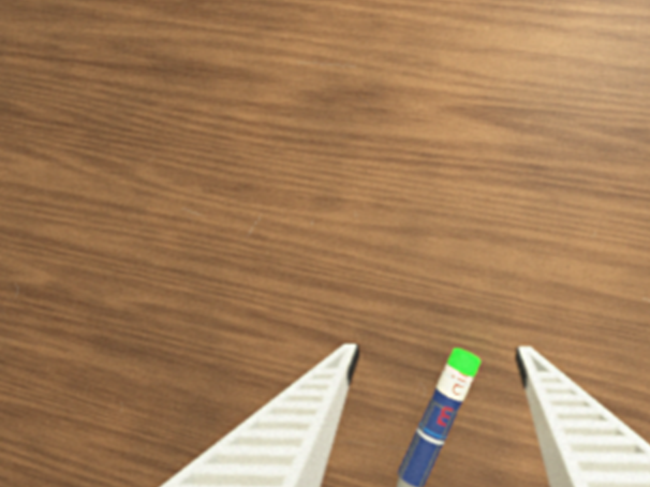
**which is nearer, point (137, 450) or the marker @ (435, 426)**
The marker @ (435, 426)

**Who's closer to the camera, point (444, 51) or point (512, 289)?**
Point (512, 289)

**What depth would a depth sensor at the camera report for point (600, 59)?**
23.5 centimeters

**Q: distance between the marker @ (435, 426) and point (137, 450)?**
19.8 centimeters

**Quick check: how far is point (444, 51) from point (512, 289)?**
15.6 centimeters

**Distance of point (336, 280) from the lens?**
28.0 centimeters

